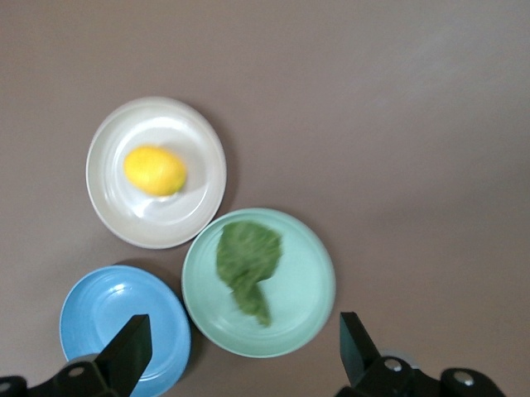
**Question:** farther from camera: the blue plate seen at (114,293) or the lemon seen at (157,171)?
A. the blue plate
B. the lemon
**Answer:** A.

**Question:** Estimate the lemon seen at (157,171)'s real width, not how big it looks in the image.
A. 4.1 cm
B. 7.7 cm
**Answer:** B.

